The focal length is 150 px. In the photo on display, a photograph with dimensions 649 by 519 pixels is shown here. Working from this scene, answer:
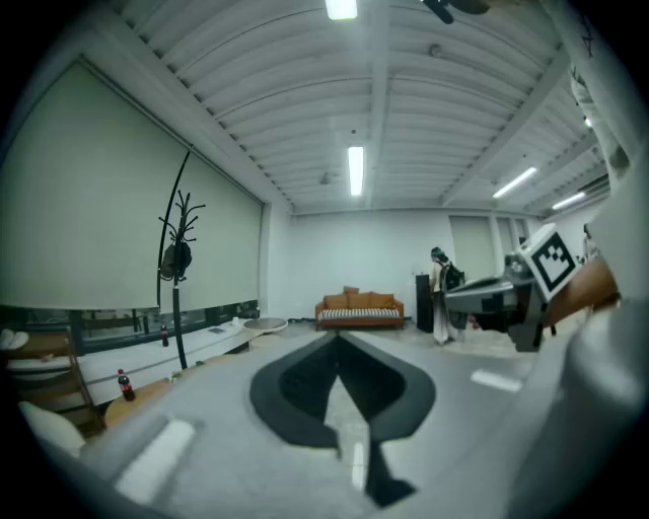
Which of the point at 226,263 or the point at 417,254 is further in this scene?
the point at 417,254

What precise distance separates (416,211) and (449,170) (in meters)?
1.33

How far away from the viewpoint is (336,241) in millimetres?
3624

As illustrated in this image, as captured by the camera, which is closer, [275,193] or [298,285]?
[275,193]

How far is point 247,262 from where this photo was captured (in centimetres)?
242.4

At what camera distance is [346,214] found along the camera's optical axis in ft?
12.12

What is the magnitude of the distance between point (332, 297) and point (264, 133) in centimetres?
317.5

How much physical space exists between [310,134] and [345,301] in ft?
9.99

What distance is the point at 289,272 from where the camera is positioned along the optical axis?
3605 mm

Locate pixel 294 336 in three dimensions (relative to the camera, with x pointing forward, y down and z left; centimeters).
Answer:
(254.4, 148.3, 70.0)

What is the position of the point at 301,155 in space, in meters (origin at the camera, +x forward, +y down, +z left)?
(2.074, -1.522, 0.481)

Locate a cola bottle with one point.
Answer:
[125, 385]

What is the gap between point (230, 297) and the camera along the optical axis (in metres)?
1.96

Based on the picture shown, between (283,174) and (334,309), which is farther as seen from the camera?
(334,309)

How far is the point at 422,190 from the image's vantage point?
2933 mm

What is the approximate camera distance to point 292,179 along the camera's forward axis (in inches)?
105.83

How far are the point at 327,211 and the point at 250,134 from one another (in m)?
2.32

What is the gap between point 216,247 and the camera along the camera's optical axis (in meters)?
1.77
